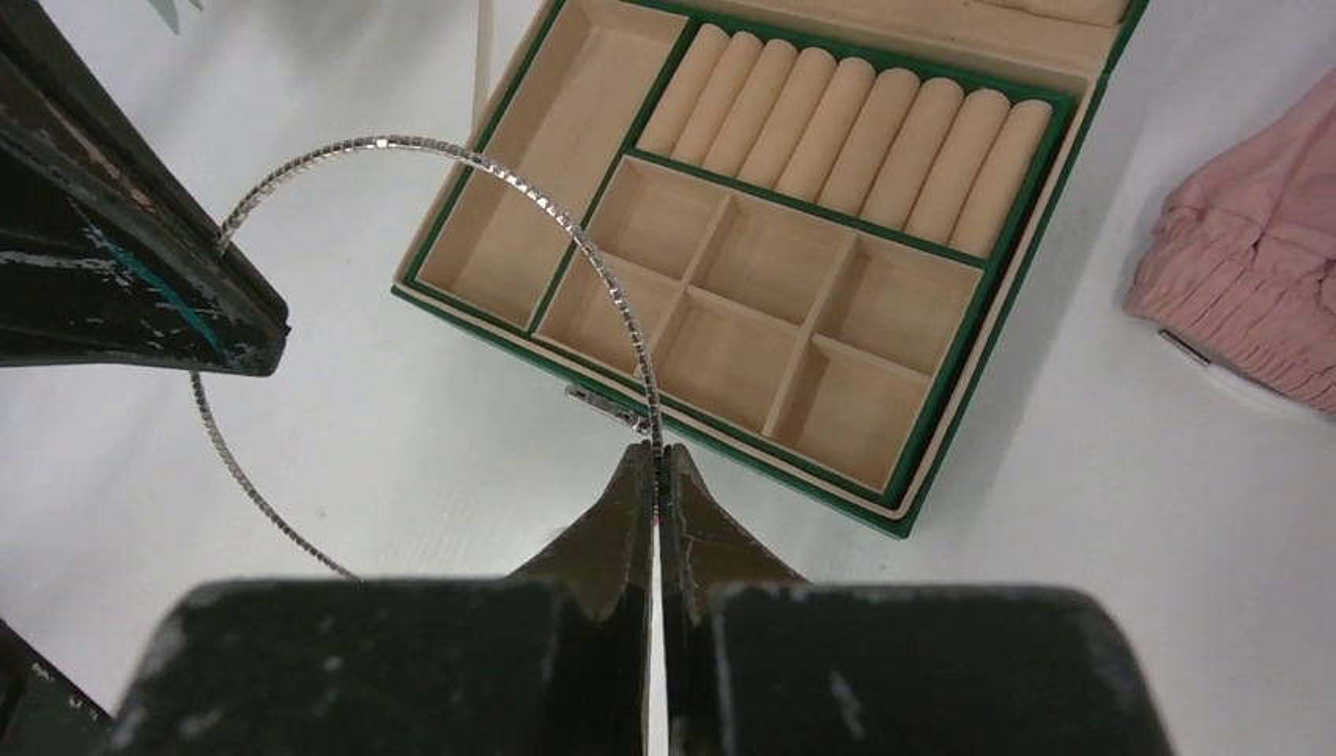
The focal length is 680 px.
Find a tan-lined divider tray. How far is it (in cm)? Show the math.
Position in the image: (799, 314)
Opposite edges: (590, 230), (931, 382)
Size in the image = √((931 − 590)² + (382 − 230)²) = 373 px
Physical size ≈ 14.0 cm
Distance from the camera = focal length × physical size / size in the image = 680 × 14.0 / 373 = 25.5 cm
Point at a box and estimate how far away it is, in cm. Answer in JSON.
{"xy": [809, 189], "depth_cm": 25.1}
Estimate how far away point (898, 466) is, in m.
0.218
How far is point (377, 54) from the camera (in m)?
0.409
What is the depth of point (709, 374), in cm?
25.1
